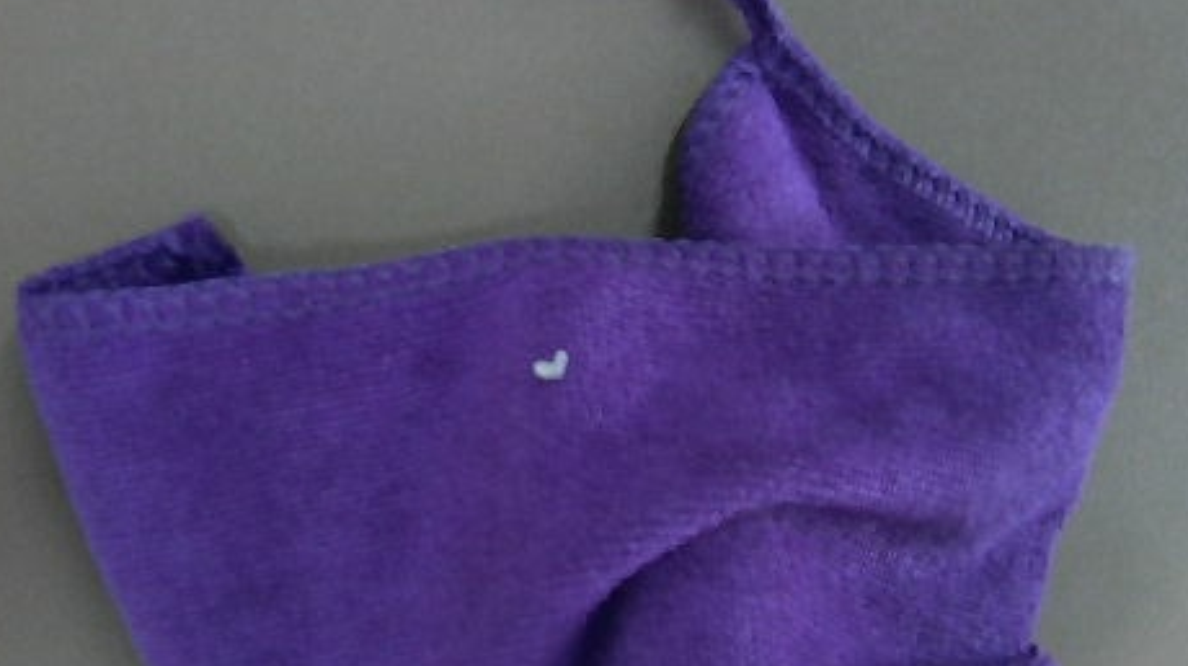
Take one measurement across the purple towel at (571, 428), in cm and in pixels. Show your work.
Real size ≈ 14.7 cm
Edges: (47, 428), (1098, 428)
Size in pixels = 1098 − 47 = 1051 px
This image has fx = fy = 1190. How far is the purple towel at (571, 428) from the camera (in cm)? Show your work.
Depth = focal length × real size / size in pixels = 1190 × 14.7 / 1051 = 16.6 cm
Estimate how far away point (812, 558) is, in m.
0.167
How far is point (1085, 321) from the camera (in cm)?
16.9
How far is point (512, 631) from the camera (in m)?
0.165
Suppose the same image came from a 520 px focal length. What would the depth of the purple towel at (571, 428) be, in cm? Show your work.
Depth = focal length × real size / size in pixels = 520 × 14.7 / 1051 = 7.3 cm
